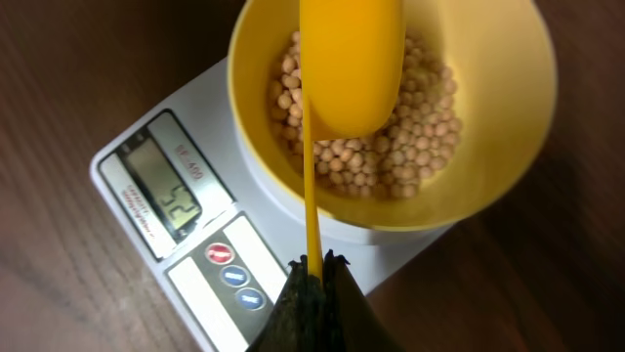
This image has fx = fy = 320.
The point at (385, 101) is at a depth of 0.115 m.
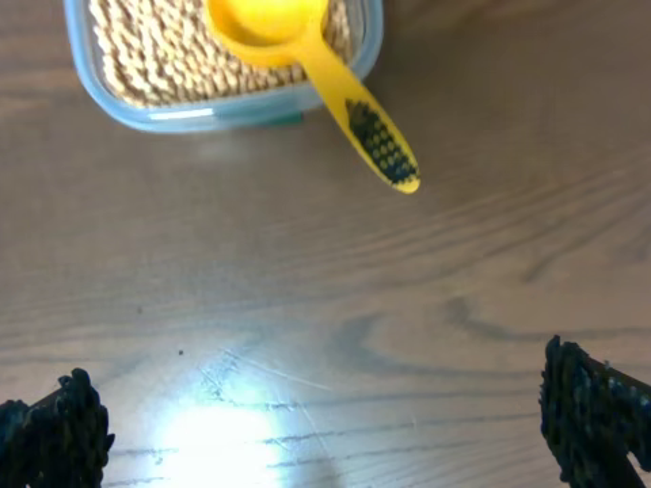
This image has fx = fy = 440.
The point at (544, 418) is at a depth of 0.086 m.
